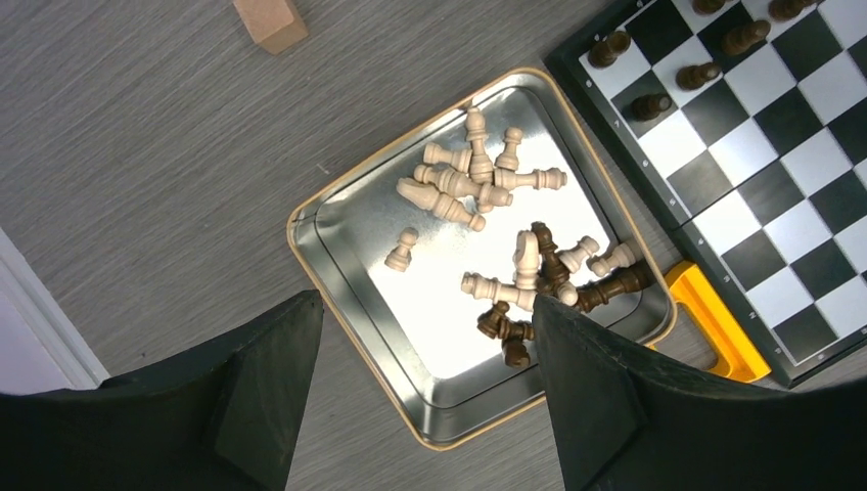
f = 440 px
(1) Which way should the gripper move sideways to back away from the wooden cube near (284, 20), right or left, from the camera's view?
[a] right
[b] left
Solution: a
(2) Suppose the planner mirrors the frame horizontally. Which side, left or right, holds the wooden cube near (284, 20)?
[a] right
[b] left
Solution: a
